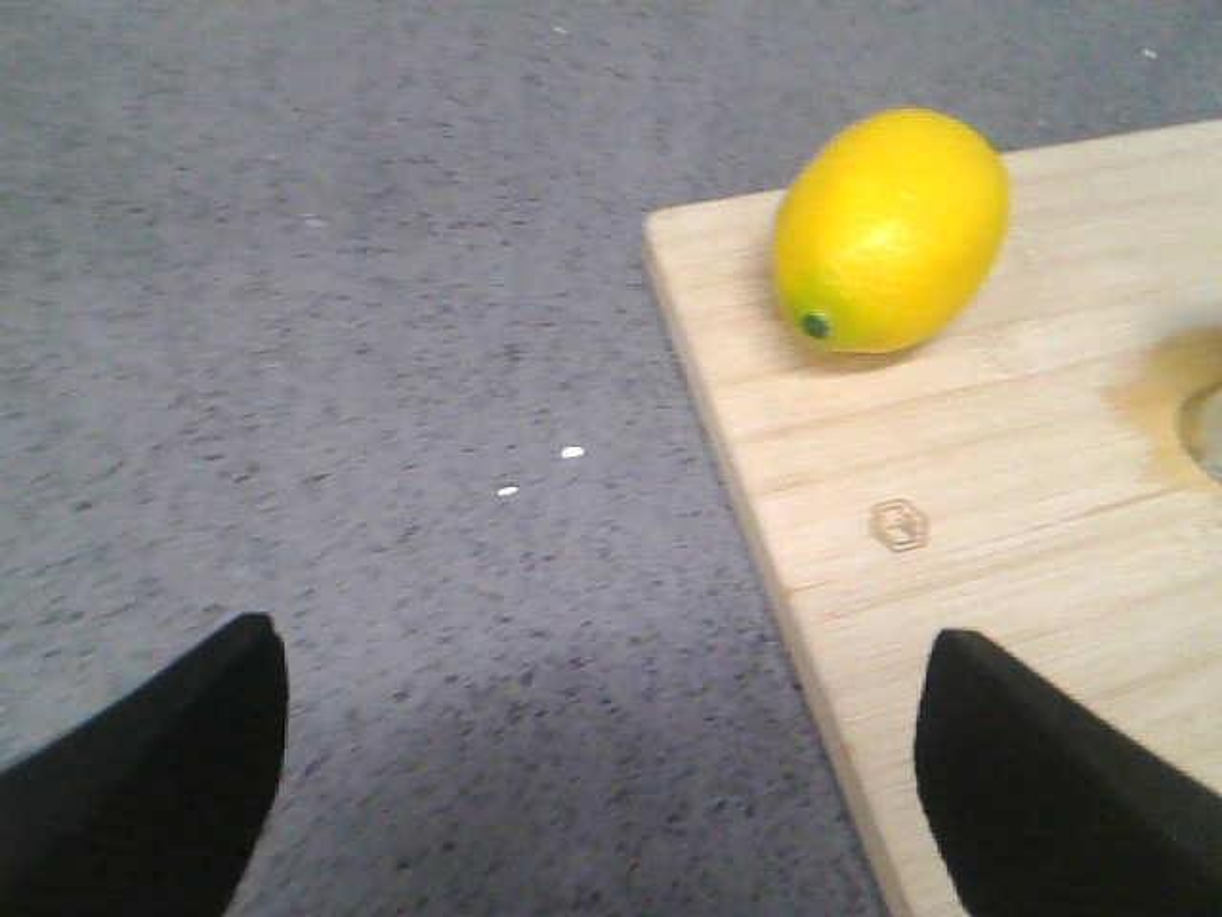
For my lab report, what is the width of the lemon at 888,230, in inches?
3.0 inches
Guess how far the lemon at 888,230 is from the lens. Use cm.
26.1 centimetres
